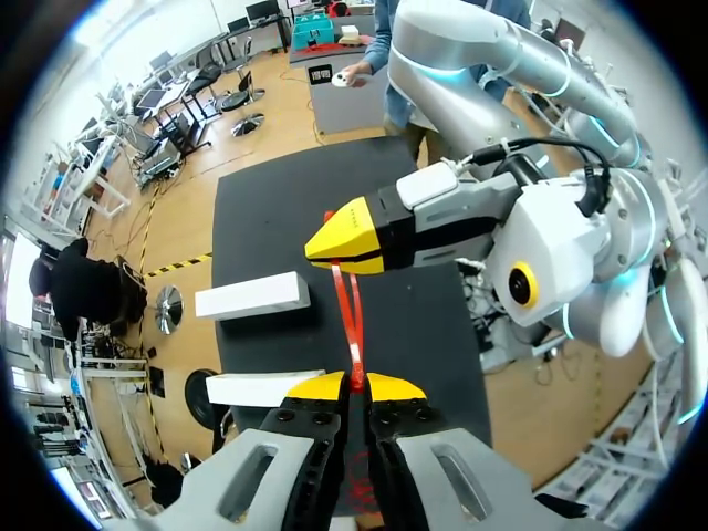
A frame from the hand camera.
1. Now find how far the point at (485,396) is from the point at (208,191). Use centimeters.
224.2 cm
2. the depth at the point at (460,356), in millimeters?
536 mm
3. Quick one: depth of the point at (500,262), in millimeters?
137 mm
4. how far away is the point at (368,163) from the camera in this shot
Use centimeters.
69.9 cm
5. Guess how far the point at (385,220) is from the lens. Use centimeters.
12.1 cm
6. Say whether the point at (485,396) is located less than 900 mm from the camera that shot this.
Yes
